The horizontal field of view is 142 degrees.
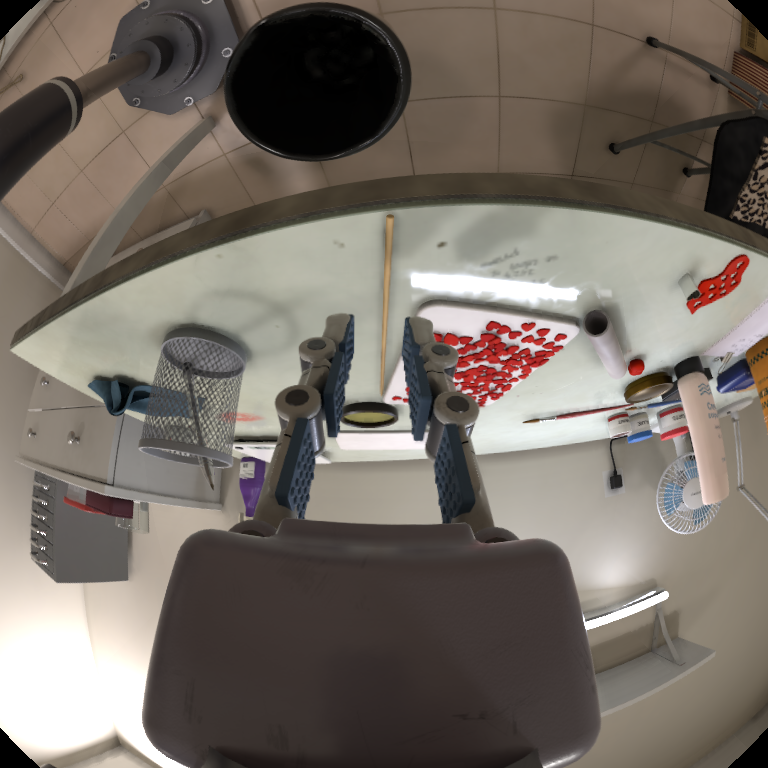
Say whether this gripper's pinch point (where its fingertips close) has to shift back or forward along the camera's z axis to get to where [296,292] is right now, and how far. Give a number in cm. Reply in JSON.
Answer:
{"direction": "forward", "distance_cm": 4.7}

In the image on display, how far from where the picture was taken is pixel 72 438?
18.73 inches

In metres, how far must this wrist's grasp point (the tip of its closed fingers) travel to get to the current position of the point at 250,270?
0.097

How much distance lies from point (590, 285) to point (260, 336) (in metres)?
0.249

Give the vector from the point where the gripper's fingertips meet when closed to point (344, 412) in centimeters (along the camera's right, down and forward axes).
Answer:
(-4.6, 4.8, 24.1)

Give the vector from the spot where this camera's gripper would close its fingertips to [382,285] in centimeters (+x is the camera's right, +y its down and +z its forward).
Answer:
(0.2, -4.7, 4.4)

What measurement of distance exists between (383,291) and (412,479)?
70.2 cm

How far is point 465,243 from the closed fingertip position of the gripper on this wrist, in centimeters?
7.8

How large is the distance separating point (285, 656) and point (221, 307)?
0.212 meters

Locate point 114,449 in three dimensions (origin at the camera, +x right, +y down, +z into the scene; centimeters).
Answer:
(-58.6, 14.3, 48.6)

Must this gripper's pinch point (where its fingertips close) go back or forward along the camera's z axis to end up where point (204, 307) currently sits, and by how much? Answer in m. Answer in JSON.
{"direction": "forward", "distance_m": 0.052}

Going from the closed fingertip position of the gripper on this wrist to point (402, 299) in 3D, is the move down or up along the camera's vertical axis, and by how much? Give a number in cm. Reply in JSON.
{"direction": "up", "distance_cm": 4.2}

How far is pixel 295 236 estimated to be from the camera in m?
0.144

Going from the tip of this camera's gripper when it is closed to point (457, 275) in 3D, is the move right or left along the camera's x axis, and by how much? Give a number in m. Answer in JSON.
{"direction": "right", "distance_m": 0.047}

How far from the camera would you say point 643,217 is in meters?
0.114

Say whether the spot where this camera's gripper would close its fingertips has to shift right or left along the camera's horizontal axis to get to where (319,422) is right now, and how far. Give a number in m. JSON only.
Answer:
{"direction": "left", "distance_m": 0.018}

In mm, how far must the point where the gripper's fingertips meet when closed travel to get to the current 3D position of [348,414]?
246

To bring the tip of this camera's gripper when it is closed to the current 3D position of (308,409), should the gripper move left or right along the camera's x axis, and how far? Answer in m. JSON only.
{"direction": "left", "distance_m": 0.020}

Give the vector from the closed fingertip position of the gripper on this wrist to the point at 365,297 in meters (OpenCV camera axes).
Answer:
(-0.009, -0.042, 0.055)

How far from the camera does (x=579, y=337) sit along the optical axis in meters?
0.237
